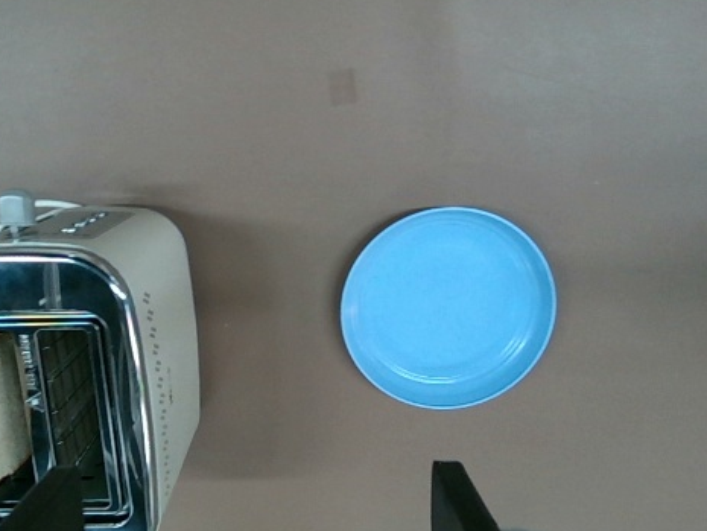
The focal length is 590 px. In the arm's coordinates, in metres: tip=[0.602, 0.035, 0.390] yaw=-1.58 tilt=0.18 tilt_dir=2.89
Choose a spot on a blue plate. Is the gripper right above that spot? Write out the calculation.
Blue plate: pixel (449, 308)
Going straight down, the gripper lands at: (305, 208)
Offset right in the picture ≈ 0.136 m
Offset up in the picture ≈ -0.096 m
Picture right, in the arm's axes = (cos(yaw), sin(yaw)) = (cos(-1.58), sin(-1.58)) = (-0.009, -1.000)
Picture up, in the arm's axes = (-sin(yaw), cos(yaw)) = (1.000, -0.009)
Move = offset right · picture right + offset up · picture up = 0.136 · (-0.009, -1.000) + (-0.096) · (1.000, -0.009) = (-0.097, -0.135) m
New position = tip + move = (0.602, 0.035) + (-0.097, -0.135) = (0.505, -0.100) m
Distance to move = √((-0.097)² + (-0.135)²) = 0.166 m
Lined up (within 0.02 m)? 0.166 ≥ 0.02, so no
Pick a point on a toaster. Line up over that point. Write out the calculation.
Toaster: pixel (151, 353)
Going straight down, the gripper lands at: (305, 208)
Offset right in the picture ≈ -0.105 m
Offset up in the picture ≈ -0.073 m
Picture right, in the arm's axes = (cos(yaw), sin(yaw)) = (cos(-1.58), sin(-1.58)) = (-0.009, -1.000)
Picture up, in the arm's axes = (-sin(yaw), cos(yaw)) = (1.000, -0.009)
Move = offset right · picture right + offset up · picture up = -0.105 · (-0.009, -1.000) + (-0.073) · (1.000, -0.009) = (-0.072, 0.106) m
New position = tip + move = (0.602, 0.035) + (-0.072, 0.106) = (0.530, 0.141) m
Distance to move = √((-0.072)² + 0.106²) = 0.128 m
Lined up to begin with (within 0.02 m)? 0.128 ≥ 0.02, so no
